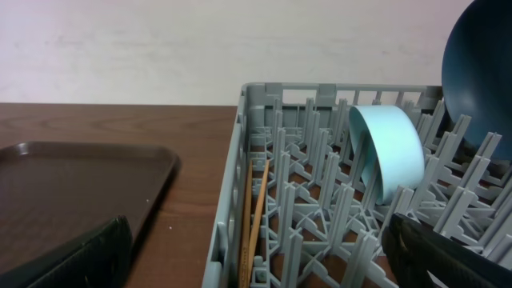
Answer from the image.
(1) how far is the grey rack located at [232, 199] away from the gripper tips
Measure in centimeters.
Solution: Around 12.6 cm
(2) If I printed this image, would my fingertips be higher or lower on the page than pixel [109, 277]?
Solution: Higher
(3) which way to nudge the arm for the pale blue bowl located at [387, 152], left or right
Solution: Right
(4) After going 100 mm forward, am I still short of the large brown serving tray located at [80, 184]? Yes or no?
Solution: Yes
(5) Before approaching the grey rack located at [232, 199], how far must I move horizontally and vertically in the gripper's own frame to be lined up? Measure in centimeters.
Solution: Left 1.8 cm; down 6.3 cm
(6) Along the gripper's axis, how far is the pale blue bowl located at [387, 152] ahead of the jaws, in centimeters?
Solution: Around 15.7 cm
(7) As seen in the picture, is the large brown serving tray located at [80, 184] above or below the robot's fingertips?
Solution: Above
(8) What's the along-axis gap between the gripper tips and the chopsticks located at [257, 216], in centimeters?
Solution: Around 15.8 cm
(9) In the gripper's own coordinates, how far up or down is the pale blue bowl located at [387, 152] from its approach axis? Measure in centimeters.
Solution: Down 4.3 cm
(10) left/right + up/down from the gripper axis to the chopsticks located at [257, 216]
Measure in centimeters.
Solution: Right 0.3 cm; down 12.4 cm
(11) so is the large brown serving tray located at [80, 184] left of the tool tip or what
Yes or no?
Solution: Yes
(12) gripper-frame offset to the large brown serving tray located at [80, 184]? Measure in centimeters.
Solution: Left 24.7 cm; down 13.4 cm; forward 23.4 cm
